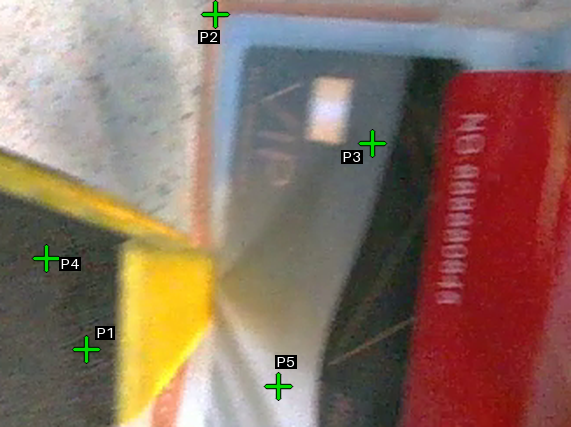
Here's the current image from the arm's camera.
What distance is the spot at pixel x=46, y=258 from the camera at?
About 4.3 inches
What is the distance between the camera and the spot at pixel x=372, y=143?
About 4.6 inches
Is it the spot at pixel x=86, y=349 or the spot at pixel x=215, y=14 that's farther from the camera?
The spot at pixel x=215, y=14
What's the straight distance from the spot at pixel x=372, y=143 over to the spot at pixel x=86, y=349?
About 2.3 inches
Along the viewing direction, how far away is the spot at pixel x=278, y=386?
About 5.2 inches
